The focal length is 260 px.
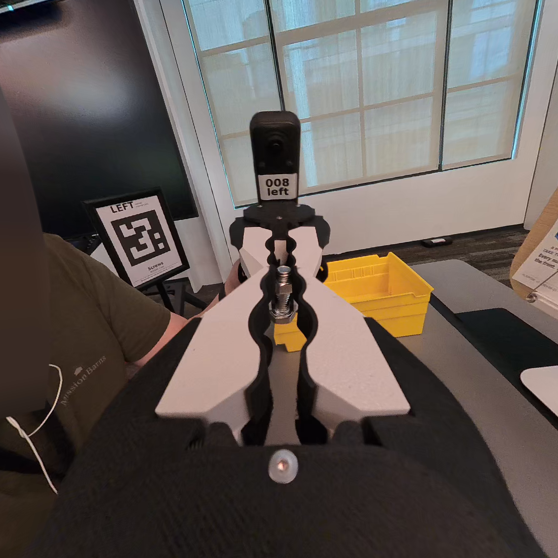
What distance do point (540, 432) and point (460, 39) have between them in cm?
333.9

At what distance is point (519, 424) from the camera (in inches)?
11.79

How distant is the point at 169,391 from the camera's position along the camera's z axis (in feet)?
0.225

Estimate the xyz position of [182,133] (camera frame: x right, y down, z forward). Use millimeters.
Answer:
(-830, -1254, 2288)

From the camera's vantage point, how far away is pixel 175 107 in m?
2.223

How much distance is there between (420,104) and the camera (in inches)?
98.62

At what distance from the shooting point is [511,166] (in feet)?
8.499

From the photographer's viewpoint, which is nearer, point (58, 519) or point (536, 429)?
point (58, 519)

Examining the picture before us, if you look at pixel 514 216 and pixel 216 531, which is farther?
pixel 514 216

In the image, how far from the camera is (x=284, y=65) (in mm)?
2456

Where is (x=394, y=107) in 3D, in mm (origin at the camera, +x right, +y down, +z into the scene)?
(1130, -1674, 2528)

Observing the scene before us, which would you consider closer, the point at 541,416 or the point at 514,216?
the point at 541,416

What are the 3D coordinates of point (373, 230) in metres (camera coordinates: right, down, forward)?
(1.073, -0.550, 2.897)

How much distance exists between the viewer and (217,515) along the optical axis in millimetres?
43

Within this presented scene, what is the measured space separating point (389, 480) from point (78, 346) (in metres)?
0.409

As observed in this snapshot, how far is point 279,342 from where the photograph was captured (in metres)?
0.496

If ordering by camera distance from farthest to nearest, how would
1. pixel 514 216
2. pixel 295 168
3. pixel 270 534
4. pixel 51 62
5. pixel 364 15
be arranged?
pixel 514 216
pixel 364 15
pixel 51 62
pixel 295 168
pixel 270 534

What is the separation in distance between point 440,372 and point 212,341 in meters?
0.436

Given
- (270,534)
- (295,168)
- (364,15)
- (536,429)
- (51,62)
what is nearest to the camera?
(270,534)

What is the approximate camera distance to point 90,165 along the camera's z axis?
1400 millimetres

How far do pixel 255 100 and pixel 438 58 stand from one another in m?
1.722

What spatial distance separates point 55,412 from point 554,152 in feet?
12.417

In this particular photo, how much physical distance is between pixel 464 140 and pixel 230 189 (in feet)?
8.089
